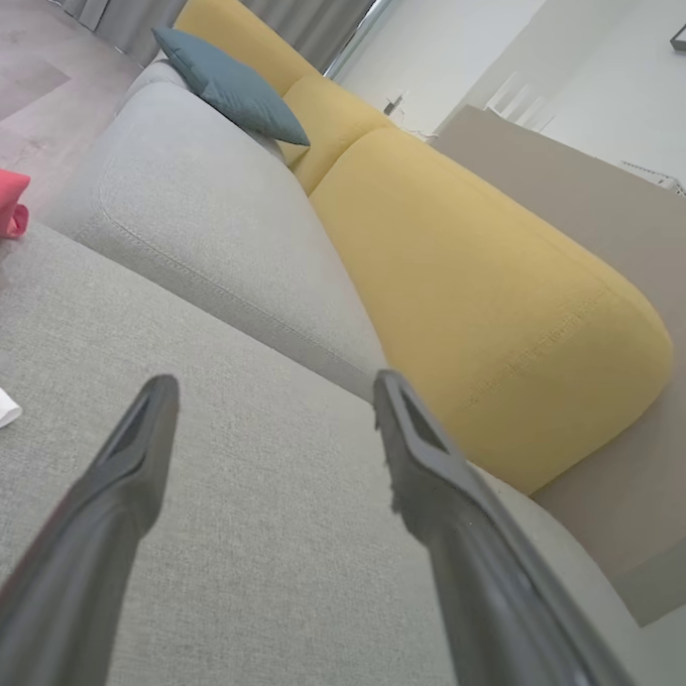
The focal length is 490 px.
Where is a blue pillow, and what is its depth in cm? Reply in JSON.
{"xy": [225, 83], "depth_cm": 155.3}
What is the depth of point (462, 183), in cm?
106.7
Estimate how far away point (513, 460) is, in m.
0.804
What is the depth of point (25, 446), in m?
0.232
